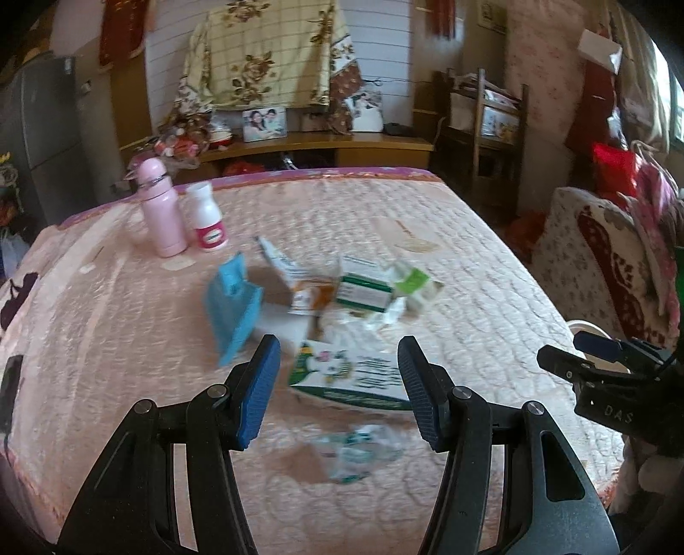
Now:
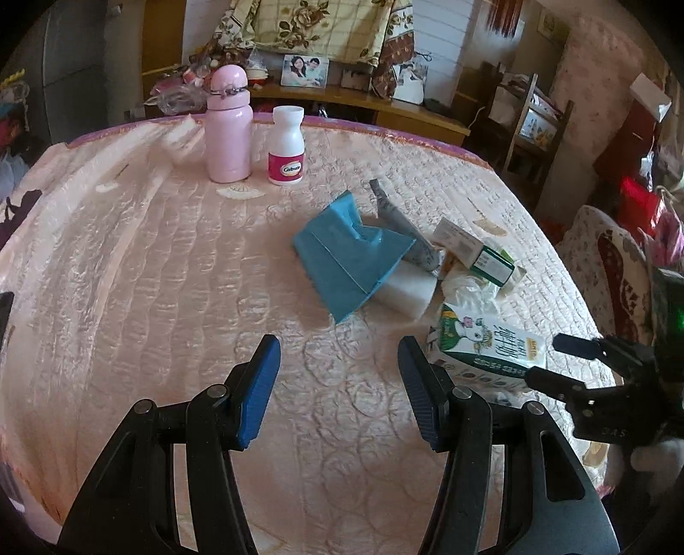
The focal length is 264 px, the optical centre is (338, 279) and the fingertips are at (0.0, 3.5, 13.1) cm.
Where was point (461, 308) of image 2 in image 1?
[328, 343]
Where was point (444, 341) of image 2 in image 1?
[293, 376]
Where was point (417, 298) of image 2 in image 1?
[284, 338]
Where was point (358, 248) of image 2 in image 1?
[229, 302]
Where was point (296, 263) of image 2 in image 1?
[206, 319]
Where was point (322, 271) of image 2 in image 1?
[215, 324]
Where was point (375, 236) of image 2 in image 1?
[238, 290]
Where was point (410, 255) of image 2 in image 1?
[281, 299]
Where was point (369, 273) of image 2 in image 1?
[232, 322]
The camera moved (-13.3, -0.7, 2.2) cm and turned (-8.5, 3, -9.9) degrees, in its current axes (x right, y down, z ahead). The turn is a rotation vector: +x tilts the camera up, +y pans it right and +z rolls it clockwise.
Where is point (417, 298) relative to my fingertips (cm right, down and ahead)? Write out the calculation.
In image 1: (284, 338)
Lens distortion: small
Corrected for the turn = (284, 338) rotated by (8.5, -3, 9.9) degrees = (265, 287)
Shift in x = 265 - 417 = -152 px
Pixels from centre = 265 - 338 = -73 px
Depth = (focal length * move right - pixels from centre * move ahead) / shift = (264 * (-13.3) - (-73) * 2.2) / (-152) = (-3511.2 - (-160.6)) / (-152) = -3350.6 / (-152) = 22.0 cm
Right of the camera: about 6.8 cm
Down from the camera: about 1.7 cm
Offset = (right, down, depth) - fingertips = (6.8, 1.7, 22.0) - (0.0, 3.5, 13.1) = (6.8, -1.8, 8.9) cm
Is that point where the fingertips would close? no
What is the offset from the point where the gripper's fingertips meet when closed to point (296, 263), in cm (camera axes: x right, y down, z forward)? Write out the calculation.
In image 1: (206, 319)
Lens distortion: too large to triangulate
Estimated depth: about 25.3 cm
Right of the camera = (x - centre x) * depth / focal length = (296 - 338) * 25.3 / 264 = -4.0 cm
Down from the camera = (y - centre y) * depth / focal length = (263 - 279) * 25.3 / 264 = -1.5 cm
Offset = (right, down, depth) - fingertips = (-4.0, -1.5, 25.3) - (0.0, 3.5, 13.1) = (-4.0, -5.0, 12.2) cm
Is that point where the fingertips would close? no
